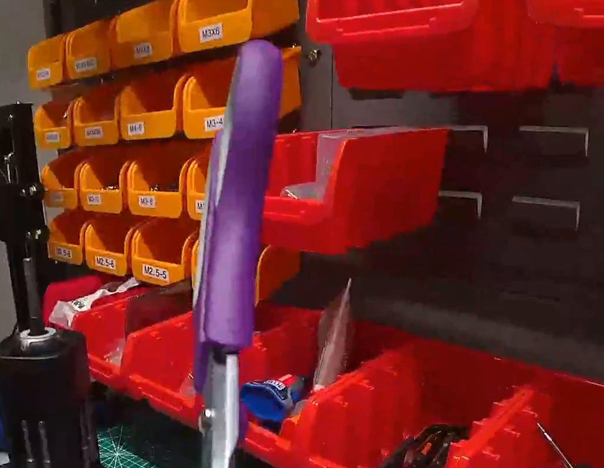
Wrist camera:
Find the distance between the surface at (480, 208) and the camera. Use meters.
0.464 m
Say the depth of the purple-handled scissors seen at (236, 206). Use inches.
5.1 in
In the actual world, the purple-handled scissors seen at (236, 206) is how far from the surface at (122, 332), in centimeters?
48.0 cm
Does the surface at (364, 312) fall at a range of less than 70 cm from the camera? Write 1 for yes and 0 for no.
1
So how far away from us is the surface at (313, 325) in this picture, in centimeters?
52.1 cm
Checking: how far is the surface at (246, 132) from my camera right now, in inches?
5.2 in
